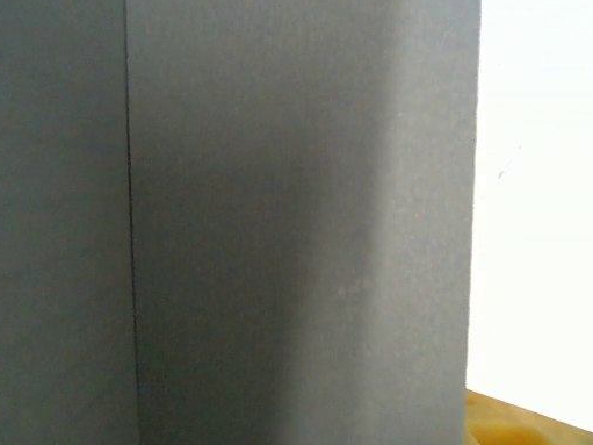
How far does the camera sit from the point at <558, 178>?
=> Around 6.8 inches.
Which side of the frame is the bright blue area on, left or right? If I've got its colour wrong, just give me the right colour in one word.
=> White.
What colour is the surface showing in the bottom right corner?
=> Yellowish-orange
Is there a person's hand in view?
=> No, there's no hand in view.
